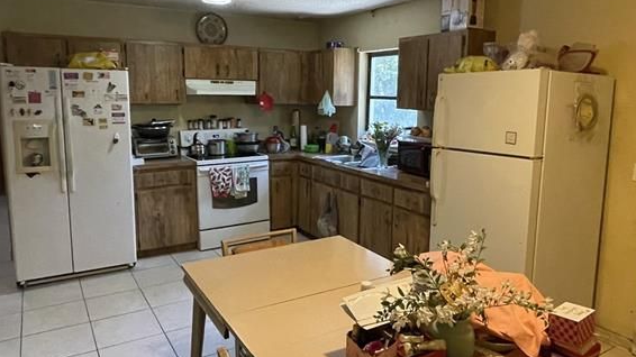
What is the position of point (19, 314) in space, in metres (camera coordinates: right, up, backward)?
(-2.10, -0.96, -3.26)

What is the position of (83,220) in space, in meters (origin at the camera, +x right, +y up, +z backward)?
(-1.94, -0.34, -3.79)

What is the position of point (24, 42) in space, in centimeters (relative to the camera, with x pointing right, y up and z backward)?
(-254, 119, -390)

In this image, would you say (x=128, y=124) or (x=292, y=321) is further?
(x=128, y=124)

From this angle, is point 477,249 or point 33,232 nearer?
point 477,249

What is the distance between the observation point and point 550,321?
4.74 ft

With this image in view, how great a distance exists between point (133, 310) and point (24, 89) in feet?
6.05

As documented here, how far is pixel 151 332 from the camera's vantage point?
9.94ft

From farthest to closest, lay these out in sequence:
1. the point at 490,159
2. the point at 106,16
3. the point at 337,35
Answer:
the point at 337,35, the point at 106,16, the point at 490,159

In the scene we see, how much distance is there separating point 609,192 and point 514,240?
79 centimetres

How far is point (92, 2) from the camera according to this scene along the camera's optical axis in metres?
4.24

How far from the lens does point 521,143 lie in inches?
99.6

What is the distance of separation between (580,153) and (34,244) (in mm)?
3959

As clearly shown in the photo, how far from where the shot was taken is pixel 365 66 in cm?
491

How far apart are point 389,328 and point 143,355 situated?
196cm

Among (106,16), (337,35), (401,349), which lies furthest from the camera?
(337,35)

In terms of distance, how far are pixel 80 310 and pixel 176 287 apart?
0.69 meters

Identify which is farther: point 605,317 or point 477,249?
point 605,317

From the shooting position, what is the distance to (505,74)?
258cm

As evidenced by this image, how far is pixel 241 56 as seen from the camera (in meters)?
4.82

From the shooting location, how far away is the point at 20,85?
3.40 m

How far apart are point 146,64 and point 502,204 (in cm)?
349

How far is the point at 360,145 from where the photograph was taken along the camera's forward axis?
4.71 meters
